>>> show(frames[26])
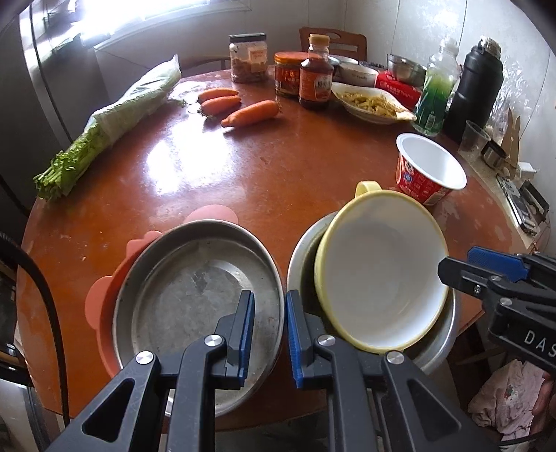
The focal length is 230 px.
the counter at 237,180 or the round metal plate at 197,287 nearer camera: round metal plate
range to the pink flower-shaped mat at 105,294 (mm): 135
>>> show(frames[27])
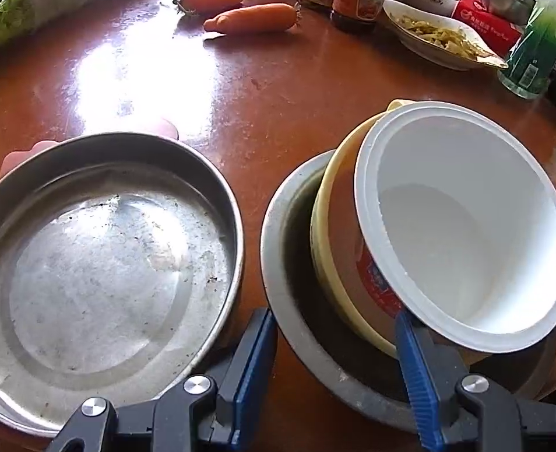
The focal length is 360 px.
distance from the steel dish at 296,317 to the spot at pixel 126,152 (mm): 128
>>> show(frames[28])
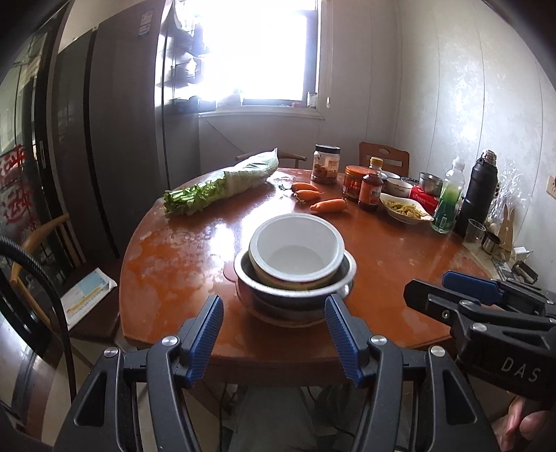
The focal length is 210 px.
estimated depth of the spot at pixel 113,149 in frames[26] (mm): 326
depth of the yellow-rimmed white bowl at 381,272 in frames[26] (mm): 146
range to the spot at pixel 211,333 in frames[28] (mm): 96
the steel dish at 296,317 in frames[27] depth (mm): 115
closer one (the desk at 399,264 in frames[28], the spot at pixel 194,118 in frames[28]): desk at 399,264 in frames[28]
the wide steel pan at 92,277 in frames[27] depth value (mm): 152
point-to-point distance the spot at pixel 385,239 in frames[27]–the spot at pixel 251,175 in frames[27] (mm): 123
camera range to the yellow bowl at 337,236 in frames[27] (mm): 126
